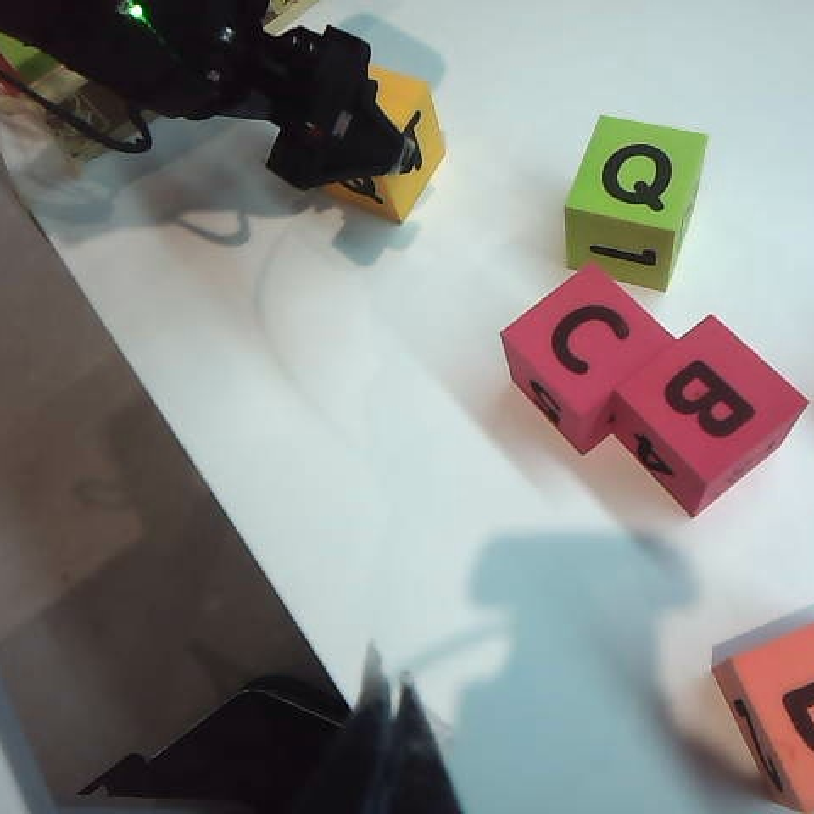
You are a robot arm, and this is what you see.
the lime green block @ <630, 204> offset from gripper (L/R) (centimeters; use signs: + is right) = 7.5
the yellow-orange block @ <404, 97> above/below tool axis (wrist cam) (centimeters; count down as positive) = -1.3
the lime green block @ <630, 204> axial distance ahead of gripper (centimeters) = 27.0
